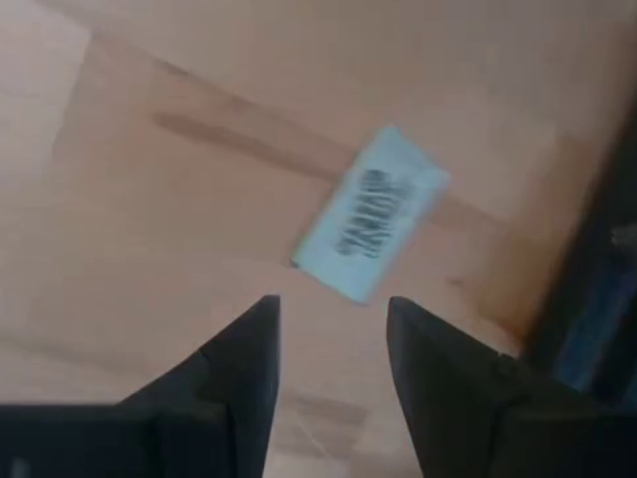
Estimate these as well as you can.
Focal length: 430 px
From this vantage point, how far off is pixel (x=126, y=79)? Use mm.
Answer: ~129 mm.
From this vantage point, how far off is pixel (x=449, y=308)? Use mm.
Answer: ~194 mm.
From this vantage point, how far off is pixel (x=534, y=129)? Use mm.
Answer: ~188 mm.
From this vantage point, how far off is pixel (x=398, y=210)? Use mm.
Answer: ~173 mm.
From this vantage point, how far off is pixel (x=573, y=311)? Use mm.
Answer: ~201 mm.
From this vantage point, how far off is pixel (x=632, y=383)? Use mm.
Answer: ~211 mm.
